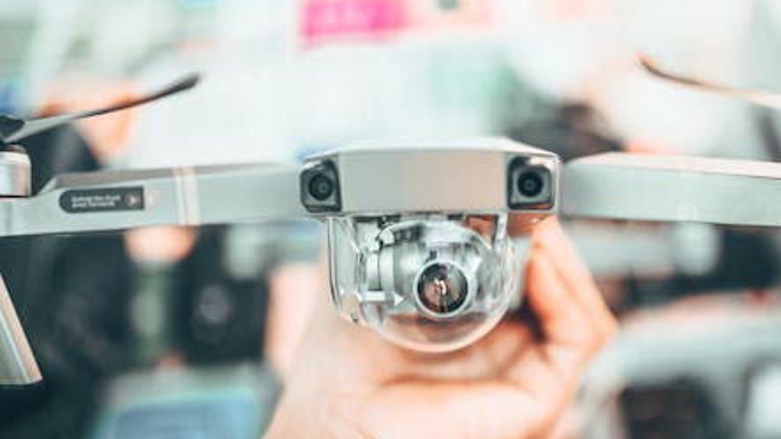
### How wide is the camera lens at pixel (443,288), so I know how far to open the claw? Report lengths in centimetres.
1.4

